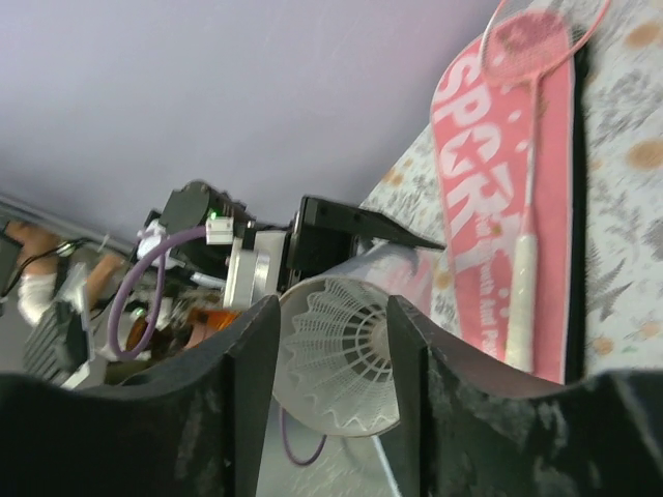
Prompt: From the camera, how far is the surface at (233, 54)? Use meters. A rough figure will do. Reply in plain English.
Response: The surface at (233, 54) lies at roughly 0.67 metres from the camera.

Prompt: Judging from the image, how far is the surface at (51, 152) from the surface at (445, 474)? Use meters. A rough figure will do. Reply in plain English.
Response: The Euclidean distance from the surface at (51, 152) to the surface at (445, 474) measures 0.82 metres.

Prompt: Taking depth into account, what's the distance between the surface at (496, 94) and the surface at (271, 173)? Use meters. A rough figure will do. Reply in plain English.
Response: Going straight from the surface at (496, 94) to the surface at (271, 173) covers 0.43 metres.

